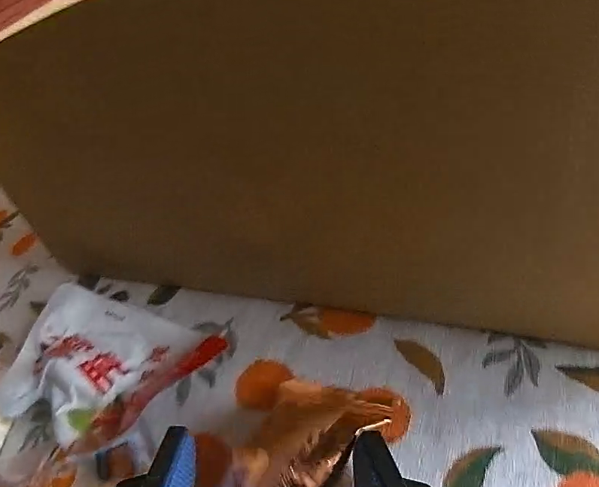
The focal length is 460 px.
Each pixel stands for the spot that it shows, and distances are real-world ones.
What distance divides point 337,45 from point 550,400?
115 mm

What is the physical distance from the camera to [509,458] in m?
0.111

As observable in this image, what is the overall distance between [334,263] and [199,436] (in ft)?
0.231

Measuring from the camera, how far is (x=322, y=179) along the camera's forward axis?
0.391 ft

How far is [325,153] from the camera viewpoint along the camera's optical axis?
112 mm

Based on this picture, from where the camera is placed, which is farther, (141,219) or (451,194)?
(141,219)

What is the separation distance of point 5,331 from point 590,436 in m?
0.255

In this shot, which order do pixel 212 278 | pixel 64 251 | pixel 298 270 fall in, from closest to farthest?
pixel 298 270 < pixel 212 278 < pixel 64 251

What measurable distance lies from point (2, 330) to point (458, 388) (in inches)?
8.40

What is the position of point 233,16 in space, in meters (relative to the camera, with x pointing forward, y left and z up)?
(0.090, 0.013, 0.049)

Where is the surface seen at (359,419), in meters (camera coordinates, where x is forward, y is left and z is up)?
(0.124, -0.018, -0.050)

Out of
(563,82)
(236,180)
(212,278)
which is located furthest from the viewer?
(212,278)

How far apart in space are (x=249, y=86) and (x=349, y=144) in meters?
0.027

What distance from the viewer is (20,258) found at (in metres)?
0.244

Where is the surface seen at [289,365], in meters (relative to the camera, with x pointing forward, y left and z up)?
(0.151, 0.003, -0.041)

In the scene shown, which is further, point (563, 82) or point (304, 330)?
point (304, 330)

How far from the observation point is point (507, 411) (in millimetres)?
122

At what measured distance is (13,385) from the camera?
0.152 meters

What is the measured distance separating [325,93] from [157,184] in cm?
6.7

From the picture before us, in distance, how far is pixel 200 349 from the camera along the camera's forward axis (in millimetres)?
158

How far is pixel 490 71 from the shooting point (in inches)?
3.21

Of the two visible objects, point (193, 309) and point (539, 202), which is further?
point (193, 309)

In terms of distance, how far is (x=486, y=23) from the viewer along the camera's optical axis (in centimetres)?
7.5
